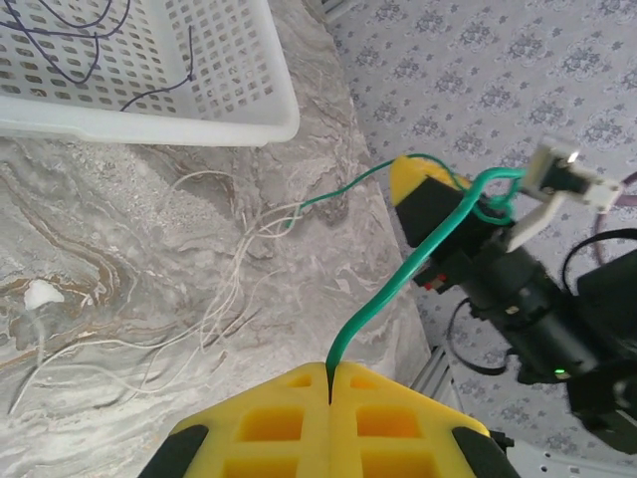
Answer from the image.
### Depth of the table at pixel (91, 229) from the viewer? Measure in m.
0.278 metres

### the spot at pixel (620, 207) or the spot at pixel (213, 55) nearer to camera
the spot at pixel (213, 55)

### How much further from the lens than the spot at pixel (277, 203) is the spot at pixel (500, 395)? Measure in m.
0.292 metres

### What is the Euclidean distance between the spot at pixel (277, 203) and the table at pixel (91, 229)? Measure in m.
0.219 metres

### From the viewpoint of this shot, is the spot at pixel (318, 31) under 0.37 metres away? (yes/no)
no

